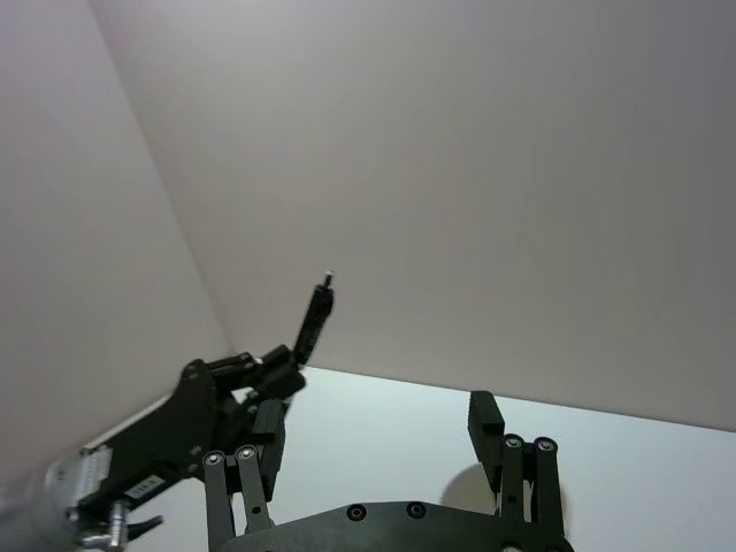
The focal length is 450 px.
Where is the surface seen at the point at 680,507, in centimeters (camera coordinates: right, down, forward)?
(27.2, 20.0, 38.8)

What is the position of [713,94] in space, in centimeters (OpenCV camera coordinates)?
(27.0, -14.1, 34.9)

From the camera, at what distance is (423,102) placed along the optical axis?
0.496 meters

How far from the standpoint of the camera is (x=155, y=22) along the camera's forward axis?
2.311 ft

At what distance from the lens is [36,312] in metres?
0.745

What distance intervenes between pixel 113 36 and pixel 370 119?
1.835 feet

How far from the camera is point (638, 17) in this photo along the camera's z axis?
356mm

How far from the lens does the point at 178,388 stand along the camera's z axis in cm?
29.3

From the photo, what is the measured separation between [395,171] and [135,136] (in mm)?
565

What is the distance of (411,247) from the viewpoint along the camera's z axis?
58.8cm

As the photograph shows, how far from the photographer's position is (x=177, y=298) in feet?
3.042

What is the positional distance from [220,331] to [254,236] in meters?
0.328

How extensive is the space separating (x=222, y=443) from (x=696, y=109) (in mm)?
426

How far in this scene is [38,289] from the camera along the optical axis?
0.746 meters

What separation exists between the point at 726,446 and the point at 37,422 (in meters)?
0.960

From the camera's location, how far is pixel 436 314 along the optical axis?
1.995 feet

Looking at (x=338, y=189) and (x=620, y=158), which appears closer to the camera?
(x=620, y=158)

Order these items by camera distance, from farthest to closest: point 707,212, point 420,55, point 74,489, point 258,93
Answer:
point 258,93
point 420,55
point 707,212
point 74,489

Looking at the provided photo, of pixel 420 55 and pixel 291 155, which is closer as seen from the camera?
pixel 420 55

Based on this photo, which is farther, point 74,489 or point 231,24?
point 231,24

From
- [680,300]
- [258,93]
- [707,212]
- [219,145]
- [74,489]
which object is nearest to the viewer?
[74,489]

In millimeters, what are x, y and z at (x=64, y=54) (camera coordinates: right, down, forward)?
(-501, -371, 749)

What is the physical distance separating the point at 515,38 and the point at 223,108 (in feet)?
1.486
